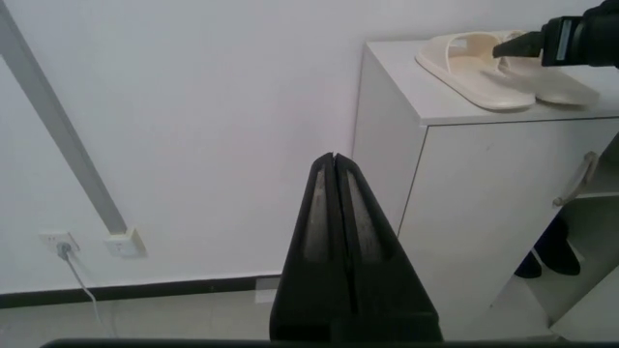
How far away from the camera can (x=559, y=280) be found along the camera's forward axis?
824 millimetres

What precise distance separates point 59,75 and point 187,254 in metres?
0.550

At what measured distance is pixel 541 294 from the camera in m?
0.892

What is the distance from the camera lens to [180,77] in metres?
0.595

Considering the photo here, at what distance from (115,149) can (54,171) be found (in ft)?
0.534

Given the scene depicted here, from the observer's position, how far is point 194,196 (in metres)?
0.787

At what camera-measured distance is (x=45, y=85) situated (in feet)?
1.907

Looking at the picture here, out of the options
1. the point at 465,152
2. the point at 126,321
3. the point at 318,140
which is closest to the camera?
the point at 465,152

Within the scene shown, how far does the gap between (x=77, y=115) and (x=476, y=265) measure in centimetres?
80.6

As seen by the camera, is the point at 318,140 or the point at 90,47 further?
the point at 318,140

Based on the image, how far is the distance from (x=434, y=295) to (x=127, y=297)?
0.944 meters

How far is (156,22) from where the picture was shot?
1.757ft

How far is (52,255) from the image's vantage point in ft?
2.907

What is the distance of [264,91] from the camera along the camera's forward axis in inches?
24.82

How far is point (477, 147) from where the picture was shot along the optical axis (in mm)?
379

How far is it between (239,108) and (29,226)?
25.76 inches

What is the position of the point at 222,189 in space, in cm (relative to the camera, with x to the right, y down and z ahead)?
(-21.2, 2.8, 78.2)

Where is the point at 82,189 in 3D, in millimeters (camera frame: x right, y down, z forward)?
(-531, 27, 740)

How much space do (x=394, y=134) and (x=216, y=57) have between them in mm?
354

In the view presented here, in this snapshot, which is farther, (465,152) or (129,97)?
(129,97)

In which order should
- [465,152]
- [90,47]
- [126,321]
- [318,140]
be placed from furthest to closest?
1. [126,321]
2. [318,140]
3. [90,47]
4. [465,152]

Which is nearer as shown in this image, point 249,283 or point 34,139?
point 34,139

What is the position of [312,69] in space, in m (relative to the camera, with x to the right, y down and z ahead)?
(0.007, -0.211, 0.611)
